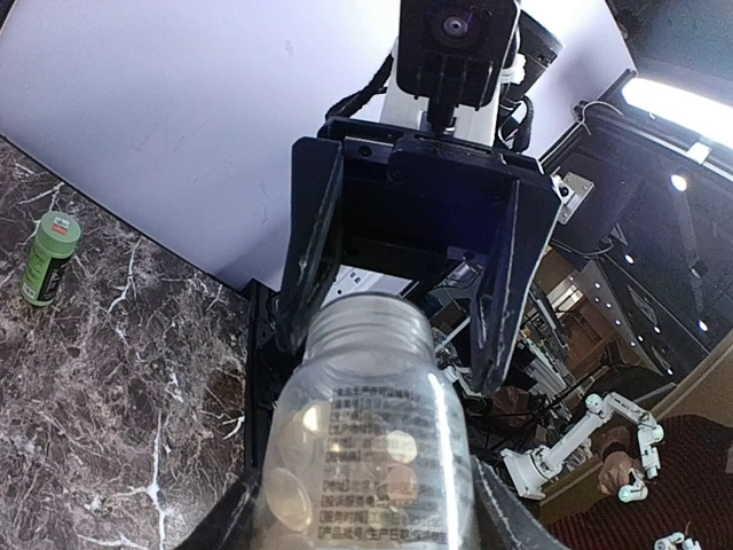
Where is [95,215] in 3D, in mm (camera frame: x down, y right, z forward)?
(-99, -423, 536)

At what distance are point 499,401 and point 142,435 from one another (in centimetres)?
349.5

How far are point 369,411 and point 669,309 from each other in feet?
20.023

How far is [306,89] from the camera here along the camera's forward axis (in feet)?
1.961

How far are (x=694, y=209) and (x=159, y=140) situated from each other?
4268mm

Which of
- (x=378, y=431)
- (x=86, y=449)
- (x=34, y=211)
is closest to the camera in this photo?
(x=378, y=431)

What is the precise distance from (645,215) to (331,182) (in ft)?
16.327

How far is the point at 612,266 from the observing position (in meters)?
5.093

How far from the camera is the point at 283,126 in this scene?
2.053 ft

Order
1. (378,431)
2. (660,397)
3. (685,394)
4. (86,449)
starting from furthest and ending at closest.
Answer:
1. (660,397)
2. (685,394)
3. (86,449)
4. (378,431)

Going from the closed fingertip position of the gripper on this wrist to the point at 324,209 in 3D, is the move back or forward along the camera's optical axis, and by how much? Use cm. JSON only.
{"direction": "forward", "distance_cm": 4.5}

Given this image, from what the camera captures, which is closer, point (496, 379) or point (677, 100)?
point (496, 379)

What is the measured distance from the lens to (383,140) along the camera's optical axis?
0.166m

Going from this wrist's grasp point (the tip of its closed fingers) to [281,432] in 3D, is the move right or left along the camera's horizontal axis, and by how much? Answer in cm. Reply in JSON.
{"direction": "left", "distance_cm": 2.0}

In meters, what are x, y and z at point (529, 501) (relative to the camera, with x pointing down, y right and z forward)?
(0.630, 0.486, 0.909)

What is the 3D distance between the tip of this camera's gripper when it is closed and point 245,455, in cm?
42.1

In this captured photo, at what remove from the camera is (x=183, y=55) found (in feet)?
1.713

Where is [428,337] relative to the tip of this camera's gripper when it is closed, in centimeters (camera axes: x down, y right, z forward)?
(-3.6, 1.9, 2.2)

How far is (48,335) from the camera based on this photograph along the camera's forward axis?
346mm

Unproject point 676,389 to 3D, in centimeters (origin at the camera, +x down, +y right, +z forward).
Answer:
(68.7, 196.0, 178.9)

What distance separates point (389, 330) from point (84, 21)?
718 millimetres

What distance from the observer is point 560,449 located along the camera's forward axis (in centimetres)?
89.3

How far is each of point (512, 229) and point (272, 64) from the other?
1.875 ft

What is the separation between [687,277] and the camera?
349.4 centimetres

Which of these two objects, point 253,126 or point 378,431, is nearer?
point 378,431

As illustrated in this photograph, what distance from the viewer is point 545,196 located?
139mm

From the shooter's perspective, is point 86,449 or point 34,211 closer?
point 86,449
